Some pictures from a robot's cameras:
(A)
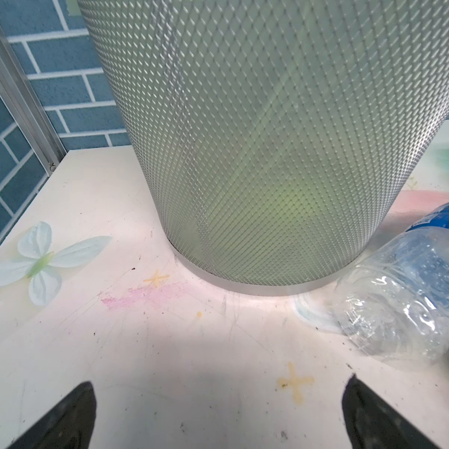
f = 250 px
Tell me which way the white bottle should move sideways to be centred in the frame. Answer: left
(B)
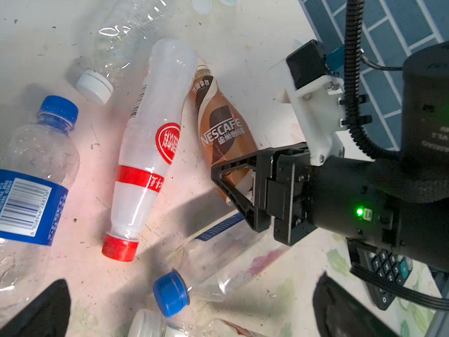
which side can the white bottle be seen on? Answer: left
